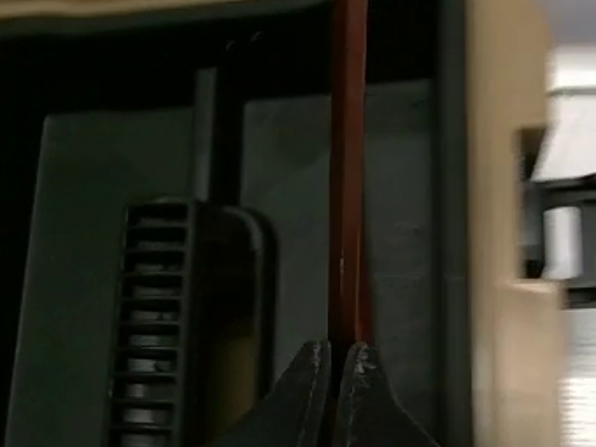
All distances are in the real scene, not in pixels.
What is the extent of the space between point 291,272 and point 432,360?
64mm

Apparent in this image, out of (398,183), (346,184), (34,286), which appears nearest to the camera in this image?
(346,184)

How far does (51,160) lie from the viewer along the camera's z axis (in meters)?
0.316

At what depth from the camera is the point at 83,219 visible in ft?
0.991

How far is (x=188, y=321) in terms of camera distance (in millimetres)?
219

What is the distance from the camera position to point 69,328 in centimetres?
28.7

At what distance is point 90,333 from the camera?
0.928 feet

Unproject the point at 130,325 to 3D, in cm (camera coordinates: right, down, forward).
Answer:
(-5.3, 3.3, 22.3)

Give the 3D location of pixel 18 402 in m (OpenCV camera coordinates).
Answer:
(-0.112, 0.072, 0.282)

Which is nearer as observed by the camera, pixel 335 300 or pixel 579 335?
pixel 335 300

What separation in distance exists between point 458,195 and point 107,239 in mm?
153

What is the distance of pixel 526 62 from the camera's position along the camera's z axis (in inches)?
8.98

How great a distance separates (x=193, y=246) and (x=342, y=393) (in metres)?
0.125

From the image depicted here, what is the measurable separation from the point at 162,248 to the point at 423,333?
3.72 inches

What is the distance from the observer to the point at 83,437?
0.879 ft

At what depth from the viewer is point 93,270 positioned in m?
0.293

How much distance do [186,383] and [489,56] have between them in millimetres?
144

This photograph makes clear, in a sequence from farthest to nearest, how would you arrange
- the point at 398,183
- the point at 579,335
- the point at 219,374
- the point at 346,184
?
the point at 579,335
the point at 398,183
the point at 219,374
the point at 346,184

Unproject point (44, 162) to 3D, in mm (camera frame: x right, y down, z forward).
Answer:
(-110, -26, 316)

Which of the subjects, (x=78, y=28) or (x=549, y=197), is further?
(x=78, y=28)

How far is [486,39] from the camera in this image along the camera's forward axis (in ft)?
0.751

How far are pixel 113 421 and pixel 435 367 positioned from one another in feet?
0.350
